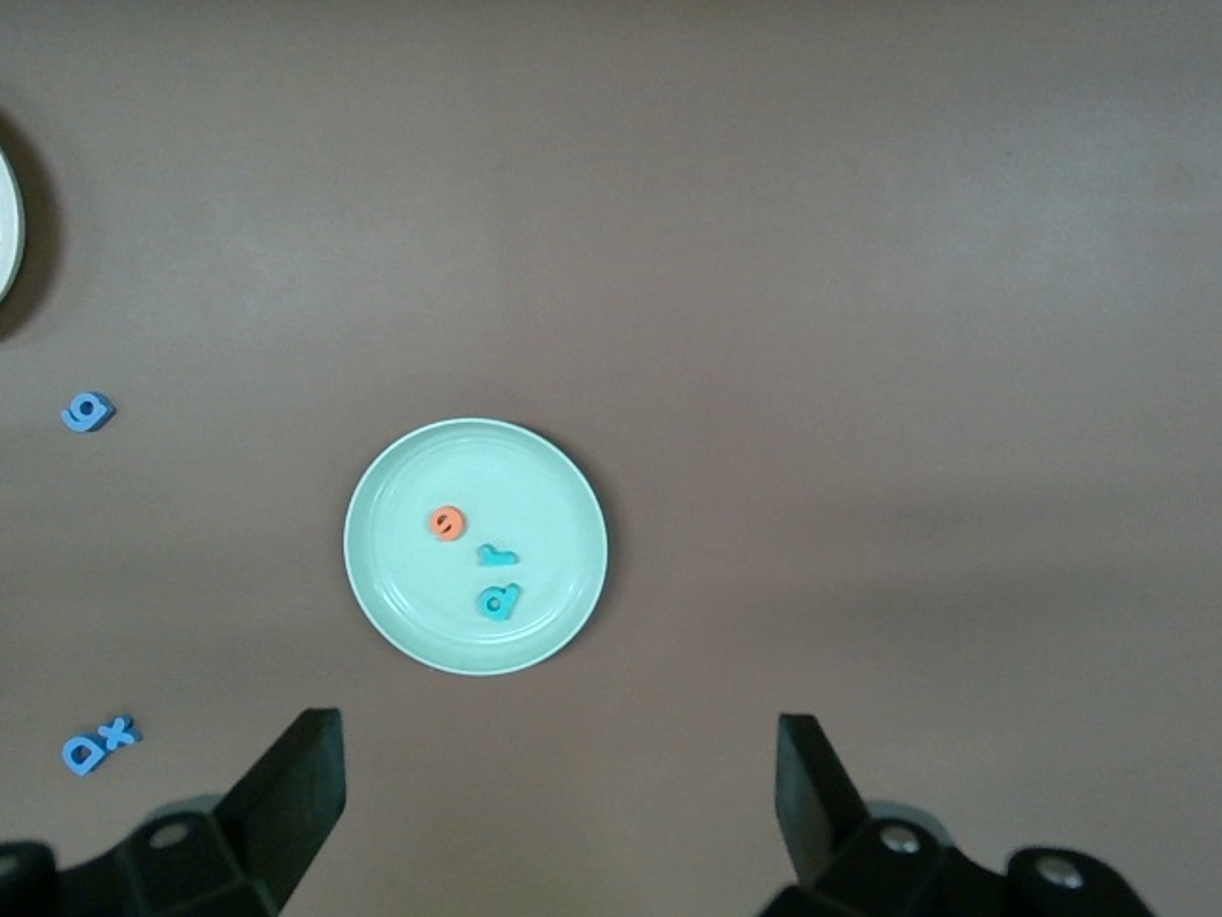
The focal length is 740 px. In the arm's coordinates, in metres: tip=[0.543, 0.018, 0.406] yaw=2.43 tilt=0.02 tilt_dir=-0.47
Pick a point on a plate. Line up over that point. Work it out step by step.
Plate: pixel (485, 600)
Going straight down, the gripper lands at: (608, 474)
Offset right in the image ≈ -0.097 m
Offset up in the image ≈ -0.098 m
Image right, in the arm's axes = (cos(yaw), sin(yaw)) = (cos(2.43), sin(2.43)) = (-0.757, 0.653)
Image up, in the arm's axes = (-sin(yaw), cos(yaw)) = (-0.653, -0.757)
Move = offset right × image right + offset up × image up = -0.097 × (-0.757, 0.653) + (-0.098) × (-0.653, -0.757) = (0.137, 0.011) m
New position = tip + move = (0.543, 0.018) + (0.137, 0.011) = (0.680, 0.029) m
Length of the move = √(0.137² + 0.011²) = 0.137 m
Lined up before the move (within 0.02 m)? 0.137 ≥ 0.02, so no
